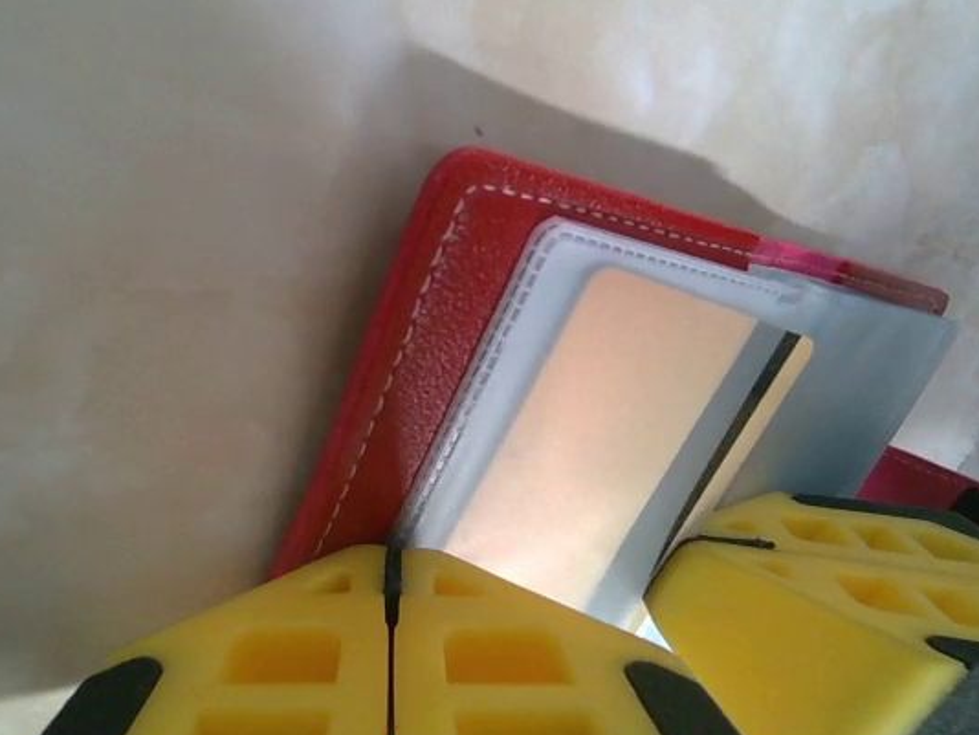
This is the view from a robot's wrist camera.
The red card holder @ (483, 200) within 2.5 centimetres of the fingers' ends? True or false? false
